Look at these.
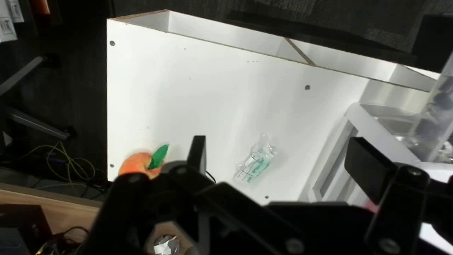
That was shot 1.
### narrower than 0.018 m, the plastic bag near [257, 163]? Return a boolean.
False

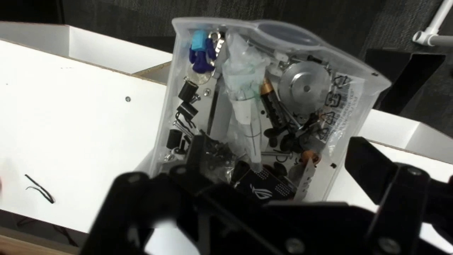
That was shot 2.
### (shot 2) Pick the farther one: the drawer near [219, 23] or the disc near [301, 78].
The disc.

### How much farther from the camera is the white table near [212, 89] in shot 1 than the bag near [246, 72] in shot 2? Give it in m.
0.185 m.

